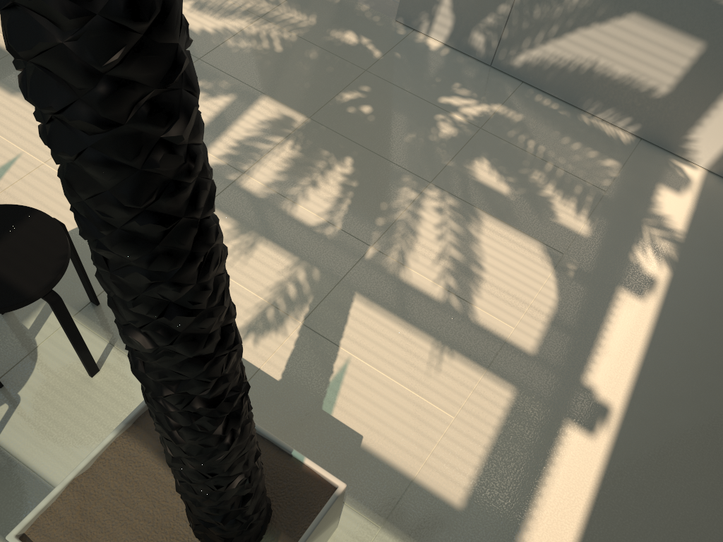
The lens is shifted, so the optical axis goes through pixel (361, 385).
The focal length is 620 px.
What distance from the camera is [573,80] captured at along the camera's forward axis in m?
5.20

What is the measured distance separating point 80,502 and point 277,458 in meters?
0.85

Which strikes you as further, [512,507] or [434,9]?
[434,9]

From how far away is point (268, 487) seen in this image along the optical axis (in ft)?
8.93

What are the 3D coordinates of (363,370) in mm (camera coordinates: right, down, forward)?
(11, -90, 3792)

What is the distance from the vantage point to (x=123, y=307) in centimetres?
119

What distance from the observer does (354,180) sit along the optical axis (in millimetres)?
4605

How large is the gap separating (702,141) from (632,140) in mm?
528

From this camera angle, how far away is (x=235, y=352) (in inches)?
57.4

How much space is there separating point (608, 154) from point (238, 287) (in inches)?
128

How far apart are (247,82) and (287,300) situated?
7.35 feet

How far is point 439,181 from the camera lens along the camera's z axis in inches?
185

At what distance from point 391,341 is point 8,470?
229cm

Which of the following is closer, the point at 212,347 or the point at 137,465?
the point at 212,347

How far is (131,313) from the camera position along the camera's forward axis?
119cm

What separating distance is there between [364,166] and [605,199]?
1.88 meters

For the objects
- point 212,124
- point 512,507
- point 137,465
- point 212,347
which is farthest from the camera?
point 212,124

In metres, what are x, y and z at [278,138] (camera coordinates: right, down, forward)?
(-0.64, -1.90, 4.75)

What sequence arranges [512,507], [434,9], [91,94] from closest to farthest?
[91,94] → [512,507] → [434,9]

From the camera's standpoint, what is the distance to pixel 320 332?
390cm

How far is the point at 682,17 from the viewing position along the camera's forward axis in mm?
4576

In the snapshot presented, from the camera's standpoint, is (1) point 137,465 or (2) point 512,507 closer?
(1) point 137,465

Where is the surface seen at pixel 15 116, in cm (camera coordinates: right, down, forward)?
(-258, -200, 458)
